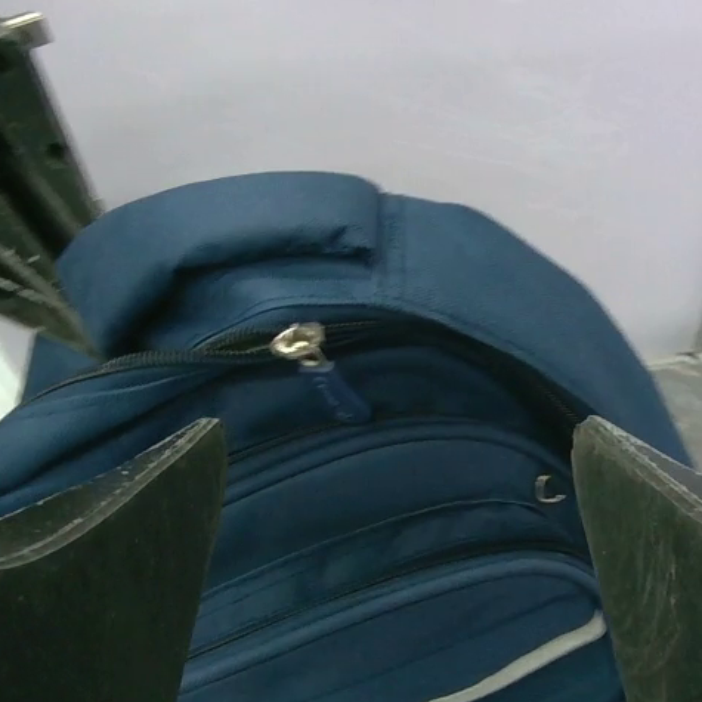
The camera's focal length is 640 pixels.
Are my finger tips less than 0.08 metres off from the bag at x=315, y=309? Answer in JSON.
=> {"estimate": true}
